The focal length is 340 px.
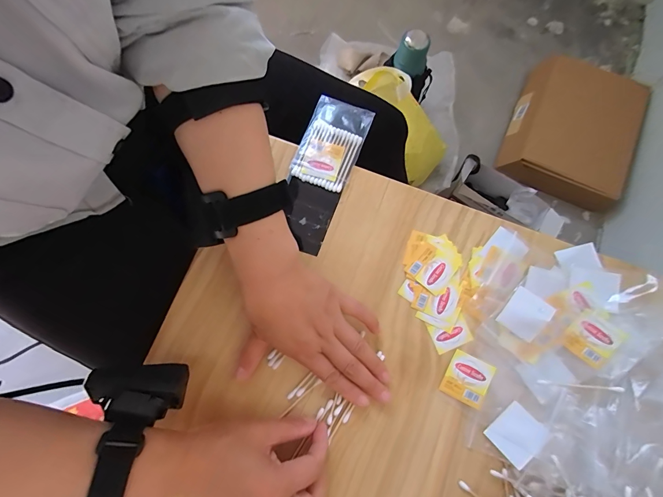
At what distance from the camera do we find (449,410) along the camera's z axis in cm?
32.6

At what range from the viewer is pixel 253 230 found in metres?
0.258

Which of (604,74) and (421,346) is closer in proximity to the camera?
(421,346)

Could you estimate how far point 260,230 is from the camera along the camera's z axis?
0.259m

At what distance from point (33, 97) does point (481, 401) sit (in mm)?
408

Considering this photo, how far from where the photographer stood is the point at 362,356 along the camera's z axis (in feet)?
1.038

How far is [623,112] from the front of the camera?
102.5 cm

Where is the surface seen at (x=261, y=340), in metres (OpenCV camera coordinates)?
(-0.063, 0.083, 0.307)

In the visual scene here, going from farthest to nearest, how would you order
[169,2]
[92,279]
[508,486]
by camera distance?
[92,279]
[508,486]
[169,2]

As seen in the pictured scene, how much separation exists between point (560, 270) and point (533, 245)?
0.116 ft

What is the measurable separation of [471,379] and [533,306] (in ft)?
0.311

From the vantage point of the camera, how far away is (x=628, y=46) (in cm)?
111.1

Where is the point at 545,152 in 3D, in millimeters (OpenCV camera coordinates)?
(748, -337, 1190)

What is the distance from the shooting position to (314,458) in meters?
0.278

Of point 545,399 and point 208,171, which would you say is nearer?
point 208,171

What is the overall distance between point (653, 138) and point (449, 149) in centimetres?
62.4

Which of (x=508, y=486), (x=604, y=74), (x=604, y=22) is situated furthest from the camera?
(x=604, y=22)

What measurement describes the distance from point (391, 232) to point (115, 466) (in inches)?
11.83

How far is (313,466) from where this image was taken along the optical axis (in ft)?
0.897

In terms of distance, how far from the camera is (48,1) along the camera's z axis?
0.149 meters

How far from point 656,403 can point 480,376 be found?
0.544 ft

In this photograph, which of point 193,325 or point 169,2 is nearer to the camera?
point 169,2

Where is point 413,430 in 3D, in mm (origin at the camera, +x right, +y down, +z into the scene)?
(78, 174, 325)
